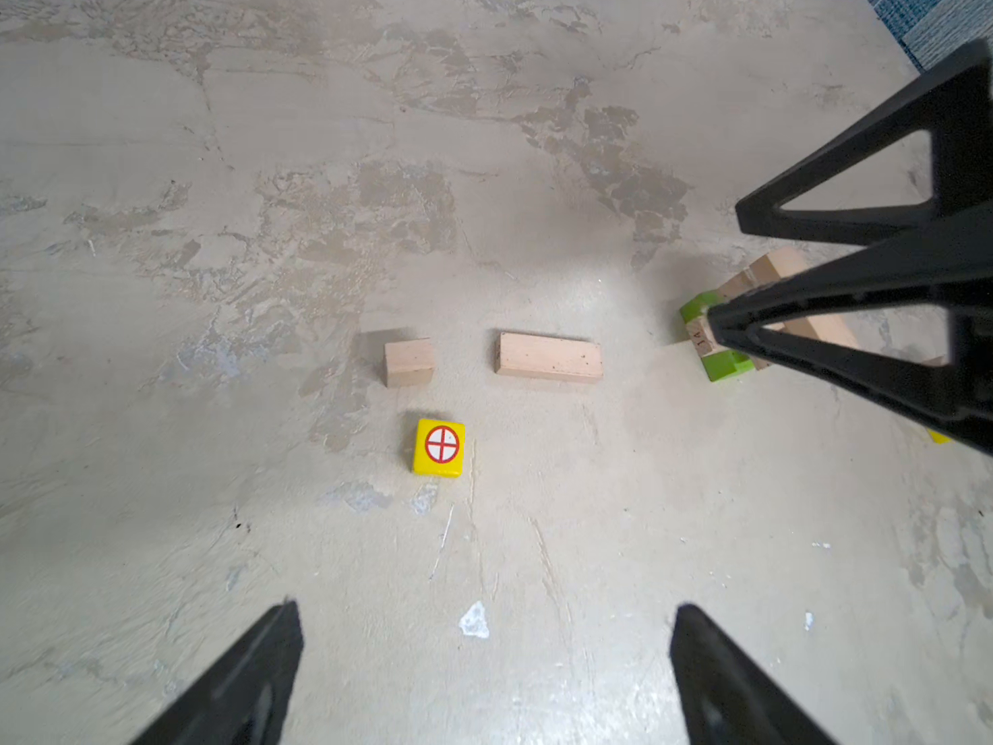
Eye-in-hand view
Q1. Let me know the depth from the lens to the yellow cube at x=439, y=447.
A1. 27.2 centimetres

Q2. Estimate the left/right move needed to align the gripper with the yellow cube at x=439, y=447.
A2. left by 2.6 centimetres

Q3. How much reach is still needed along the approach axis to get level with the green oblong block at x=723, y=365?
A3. 22.7 centimetres

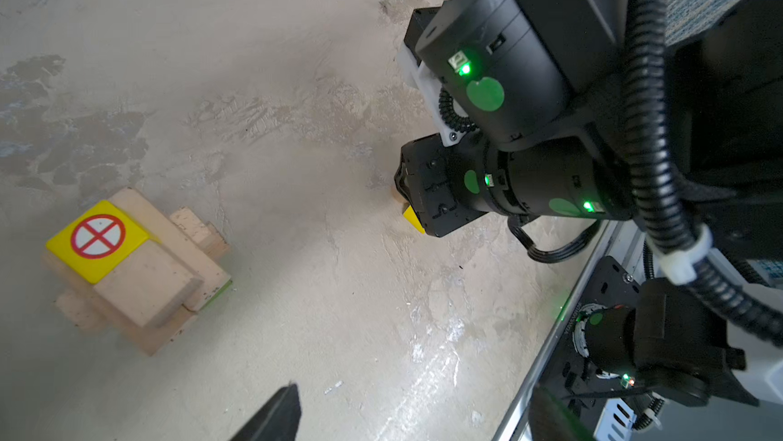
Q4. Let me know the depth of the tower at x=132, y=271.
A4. 15.1 centimetres

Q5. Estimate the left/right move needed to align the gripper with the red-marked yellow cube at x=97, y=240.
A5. left by 15.4 centimetres

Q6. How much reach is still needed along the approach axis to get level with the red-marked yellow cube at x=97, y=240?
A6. 6.6 centimetres

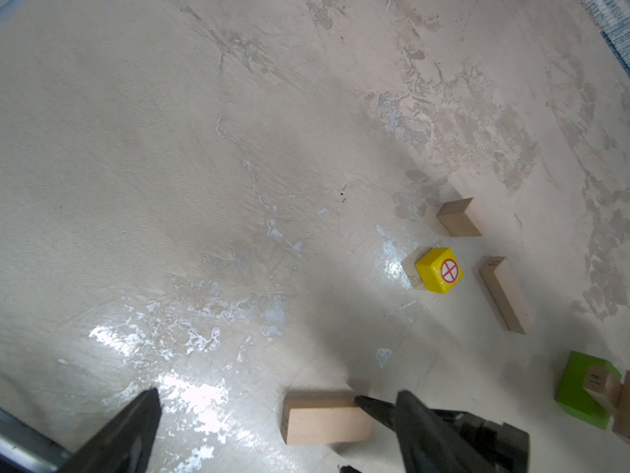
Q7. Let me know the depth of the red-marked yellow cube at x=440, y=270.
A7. 24.0 centimetres

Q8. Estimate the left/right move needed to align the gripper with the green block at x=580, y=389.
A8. right by 33.0 centimetres

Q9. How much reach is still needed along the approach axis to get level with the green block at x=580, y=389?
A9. 11.8 centimetres

